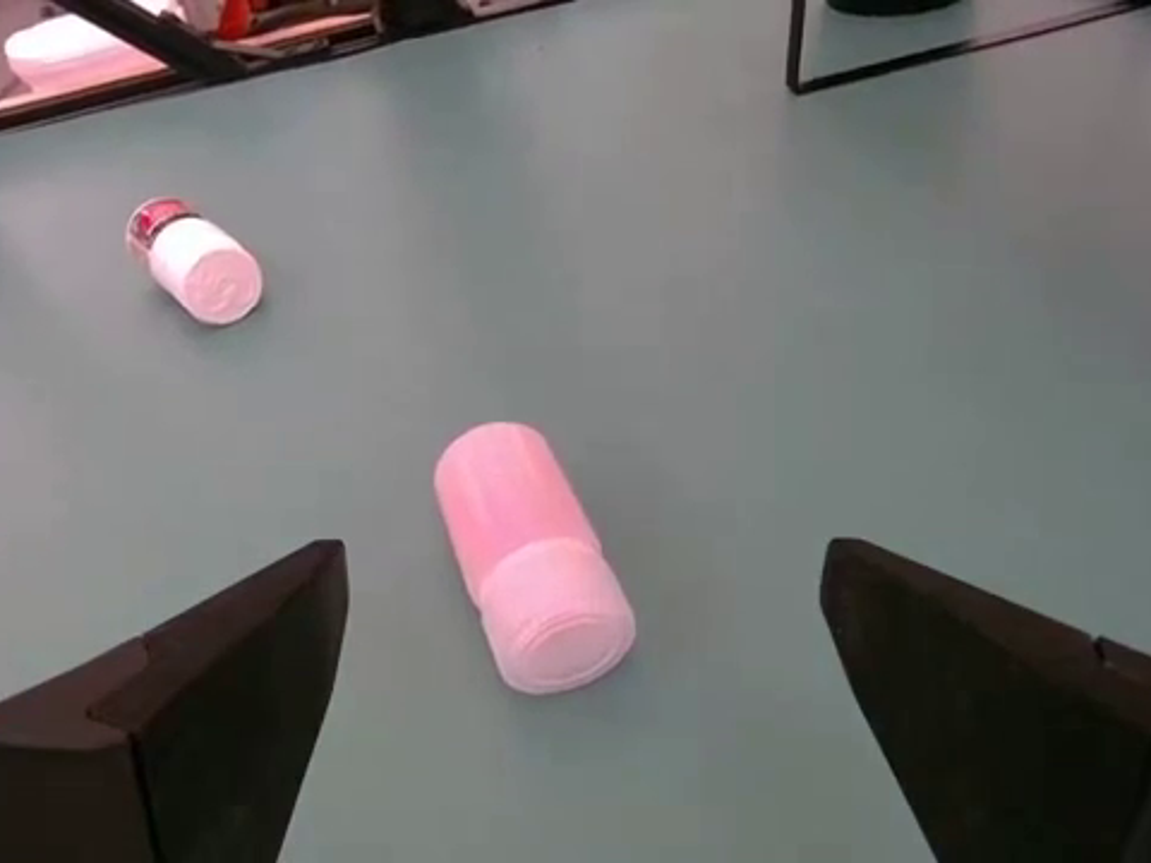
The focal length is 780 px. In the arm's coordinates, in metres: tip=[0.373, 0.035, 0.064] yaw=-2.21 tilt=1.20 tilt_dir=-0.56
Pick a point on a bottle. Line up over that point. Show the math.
Bottle: at (531, 557)
Spot straight below the gripper: (633, 798)
Error right in the image ≈ -0.015 m
Error up in the image ≈ 0.040 m
Image right, in the arm's axes = (cos(yaw), sin(yaw)) = (cos(-2.21), sin(-2.21)) = (-0.597, -0.803)
Image up, in the arm's axes = (-sin(yaw), cos(yaw)) = (0.803, -0.597)
Move = error right · image right + error up · image up = -0.015 · (-0.597, -0.803) + 0.040 · (0.803, -0.597) = (0.041, -0.012) m
Goal = tip + move = (0.373, 0.035) + (0.041, -0.012) = (0.414, 0.023) m
Length of the move = √(0.041² + (-0.012)²) = 0.043 m
Lined up before moving (within 0.02 m)? 0.043 ≥ 0.02, so no
